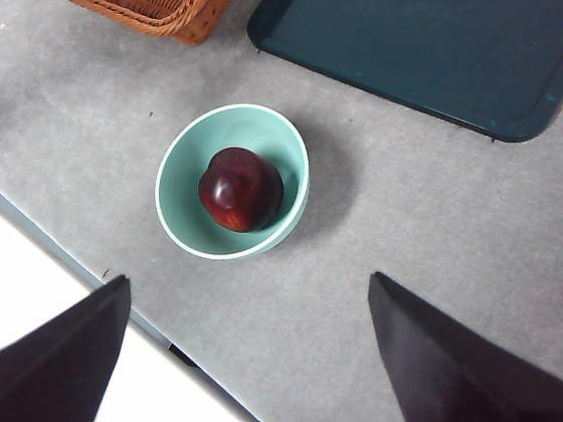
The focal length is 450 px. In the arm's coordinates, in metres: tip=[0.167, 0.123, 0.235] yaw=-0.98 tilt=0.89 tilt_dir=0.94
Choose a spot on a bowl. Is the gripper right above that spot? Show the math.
Bowl: at (183, 166)
Spot straight below the gripper: (373, 354)
Error right in the picture ≈ -0.132 m
Error up in the picture ≈ 0.145 m
Picture right, in the arm's axes = (cos(yaw), sin(yaw)) = (cos(-0.98), sin(-0.98)) = (0.557, -0.830)
Picture up, in the arm's axes = (-sin(yaw), cos(yaw)) = (0.830, 0.557)
Move = error right · picture right + error up · picture up = -0.132 · (0.557, -0.830) + 0.145 · (0.830, 0.557) = (0.047, 0.190) m
Target = tip + move = (0.167, 0.123) + (0.047, 0.190) = (0.214, 0.313) m
Distance to move = √(0.047² + 0.190²) = 0.196 m
Lined up (within 0.02 m)? 0.196 ≥ 0.02, so no
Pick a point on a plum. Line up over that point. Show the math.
Plum: at (240, 188)
Spot straight below the gripper: (373, 354)
Error right in the picture ≈ -0.071 m
Error up in the picture ≈ 0.106 m
Picture right, in the arm's axes = (cos(yaw), sin(yaw)) = (cos(-0.98), sin(-0.98)) = (0.557, -0.830)
Picture up, in the arm's axes = (-sin(yaw), cos(yaw)) = (0.830, 0.557)
Move = error right · picture right + error up · picture up = -0.071 · (0.557, -0.830) + 0.106 · (0.830, 0.557) = (0.048, 0.118) m
Target = tip + move = (0.167, 0.123) + (0.048, 0.118) = (0.215, 0.241) m
Distance to move = √(0.048² + 0.118²) = 0.127 m
Lined up to begin with (within 0.02 m)? 0.127 ≥ 0.02, so no
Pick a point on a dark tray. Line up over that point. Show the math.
Dark tray: at (422, 30)
Spot straight below the gripper: (373, 354)
Error right in the picture ≈ 0.068 m
Error up in the picture ≈ 0.245 m
Picture right, in the arm's axes = (cos(yaw), sin(yaw)) = (cos(-0.98), sin(-0.98)) = (0.557, -0.830)
Picture up, in the arm's axes = (-sin(yaw), cos(yaw)) = (0.830, 0.557)
Move = error right · picture right + error up · picture up = 0.068 · (0.557, -0.830) + 0.245 · (0.830, 0.557) = (0.241, 0.080) m
Target = tip + move = (0.167, 0.123) + (0.241, 0.080) = (0.408, 0.203) m
Distance to move = √(0.241² + 0.080²) = 0.254 m
Lined up to begin with (within 0.02 m)? 0.254 ≥ 0.02, so no
